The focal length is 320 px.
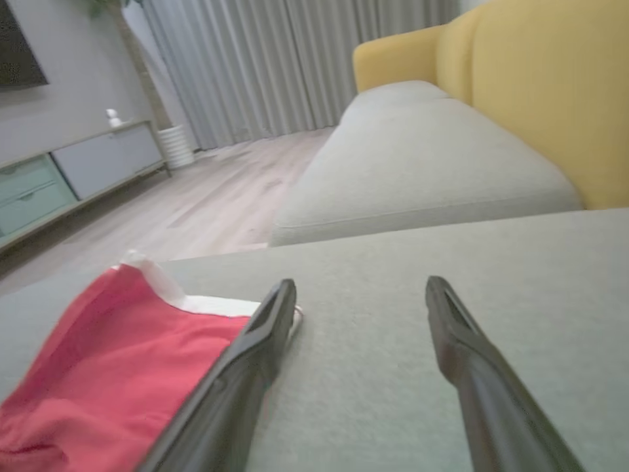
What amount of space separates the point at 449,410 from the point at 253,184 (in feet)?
7.057

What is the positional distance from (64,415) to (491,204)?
0.540 m

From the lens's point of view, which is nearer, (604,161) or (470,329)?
(470,329)

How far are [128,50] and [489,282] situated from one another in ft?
12.458

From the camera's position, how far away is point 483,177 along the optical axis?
0.527 m

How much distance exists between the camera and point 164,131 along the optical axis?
3.170 meters

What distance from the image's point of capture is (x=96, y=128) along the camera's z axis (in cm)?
277.5

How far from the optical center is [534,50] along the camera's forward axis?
0.664m

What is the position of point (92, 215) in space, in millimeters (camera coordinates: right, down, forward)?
(-1592, -142, 2531)

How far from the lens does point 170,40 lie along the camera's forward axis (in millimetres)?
3583

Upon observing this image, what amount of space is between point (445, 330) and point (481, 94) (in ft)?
4.471

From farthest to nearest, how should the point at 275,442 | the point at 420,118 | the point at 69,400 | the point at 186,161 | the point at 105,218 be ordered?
the point at 186,161, the point at 105,218, the point at 420,118, the point at 69,400, the point at 275,442

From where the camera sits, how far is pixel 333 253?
1.200 ft

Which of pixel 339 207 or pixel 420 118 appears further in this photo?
pixel 420 118

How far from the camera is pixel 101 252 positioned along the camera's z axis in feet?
5.805

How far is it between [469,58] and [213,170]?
2.207m

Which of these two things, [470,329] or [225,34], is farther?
[225,34]

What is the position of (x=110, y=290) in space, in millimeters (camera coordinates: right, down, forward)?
(-142, 38, 240)

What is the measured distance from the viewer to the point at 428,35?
235.8cm

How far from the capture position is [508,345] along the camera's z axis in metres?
0.192

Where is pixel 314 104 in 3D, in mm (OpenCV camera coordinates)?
(7, -1411, 3622)

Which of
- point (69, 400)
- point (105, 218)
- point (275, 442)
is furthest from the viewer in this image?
point (105, 218)

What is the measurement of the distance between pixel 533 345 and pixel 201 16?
4131 millimetres
